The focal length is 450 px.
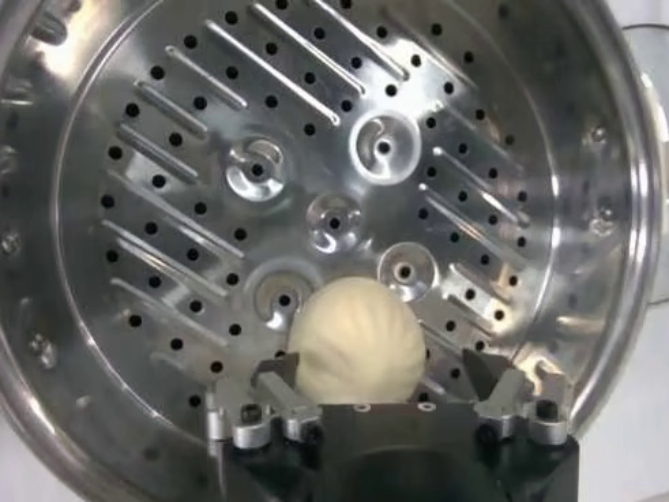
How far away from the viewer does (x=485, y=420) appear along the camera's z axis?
0.488 feet

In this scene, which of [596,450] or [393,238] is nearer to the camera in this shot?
[393,238]

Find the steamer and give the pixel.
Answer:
(89, 164)

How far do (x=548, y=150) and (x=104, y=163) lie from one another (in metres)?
0.251

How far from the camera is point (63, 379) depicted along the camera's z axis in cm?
20.4

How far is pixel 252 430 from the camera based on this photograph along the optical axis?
0.144 m

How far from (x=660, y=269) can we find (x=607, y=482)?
239mm

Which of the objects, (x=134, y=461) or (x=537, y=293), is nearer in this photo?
(x=134, y=461)

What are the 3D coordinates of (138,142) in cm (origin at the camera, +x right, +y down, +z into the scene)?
(-10.1, -5.6, 23.8)

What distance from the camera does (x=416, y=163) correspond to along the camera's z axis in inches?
10.29

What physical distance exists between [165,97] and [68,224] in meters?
0.080

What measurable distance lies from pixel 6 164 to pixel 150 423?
14.1 centimetres

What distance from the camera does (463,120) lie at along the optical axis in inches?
10.41

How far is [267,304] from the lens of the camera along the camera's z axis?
255 mm

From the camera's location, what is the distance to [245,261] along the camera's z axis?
0.252m

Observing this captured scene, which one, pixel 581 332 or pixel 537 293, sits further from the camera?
pixel 537 293

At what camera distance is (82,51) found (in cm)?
21.5

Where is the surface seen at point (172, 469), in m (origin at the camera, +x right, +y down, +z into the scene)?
(-0.078, 0.106, 0.220)
